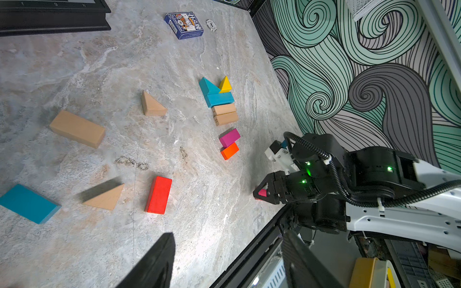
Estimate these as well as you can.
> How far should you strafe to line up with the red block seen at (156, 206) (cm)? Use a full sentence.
The lateral move that lines the hand up with the red block seen at (156, 206) is 12.3 cm to the left.
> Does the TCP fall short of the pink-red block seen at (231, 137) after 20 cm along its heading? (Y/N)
Y
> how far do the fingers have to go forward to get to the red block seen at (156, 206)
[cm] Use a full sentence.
Ignoring sideways offset, the red block seen at (156, 206) is ahead of the fingertips along the approach axis by 14.3 cm.
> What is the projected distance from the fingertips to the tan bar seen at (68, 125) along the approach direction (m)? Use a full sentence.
Projected onto the approach axis, the distance from the fingertips to the tan bar seen at (68, 125) comes to 0.166 m.
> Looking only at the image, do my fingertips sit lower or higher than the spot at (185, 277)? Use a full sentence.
The fingertips are higher in the image.
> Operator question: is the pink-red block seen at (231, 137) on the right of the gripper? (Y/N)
Y
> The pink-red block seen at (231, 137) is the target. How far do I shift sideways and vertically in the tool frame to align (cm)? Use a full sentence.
The gripper should go 1.0 cm to the right and 8.7 cm down.
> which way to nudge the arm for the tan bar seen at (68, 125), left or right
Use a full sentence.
The lateral correction needed for the tan bar seen at (68, 125) is to the left.
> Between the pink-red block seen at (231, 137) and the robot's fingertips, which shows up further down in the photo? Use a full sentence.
The robot's fingertips are further down in the photo.
